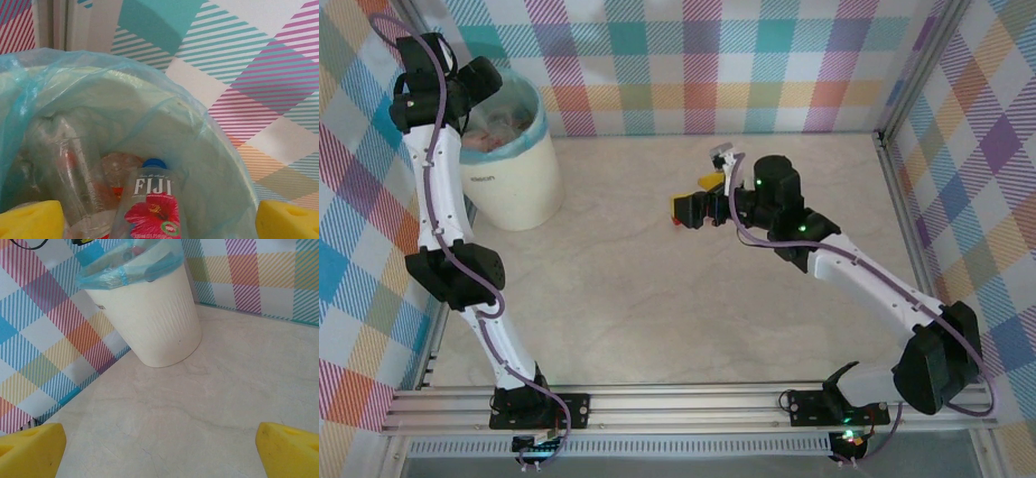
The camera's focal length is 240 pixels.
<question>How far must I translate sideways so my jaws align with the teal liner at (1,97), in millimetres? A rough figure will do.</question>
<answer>Probably 121 mm to the left.</answer>
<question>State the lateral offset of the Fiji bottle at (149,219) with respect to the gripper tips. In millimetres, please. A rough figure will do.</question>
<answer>Roughly 7 mm to the left.</answer>
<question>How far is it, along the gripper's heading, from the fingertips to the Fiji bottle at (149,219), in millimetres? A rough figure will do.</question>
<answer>Still 55 mm.</answer>
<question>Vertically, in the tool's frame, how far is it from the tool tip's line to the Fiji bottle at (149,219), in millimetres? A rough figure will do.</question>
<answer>A correction of 65 mm down.</answer>
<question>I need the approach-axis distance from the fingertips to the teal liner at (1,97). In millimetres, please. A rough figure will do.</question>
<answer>Roughly 106 mm.</answer>
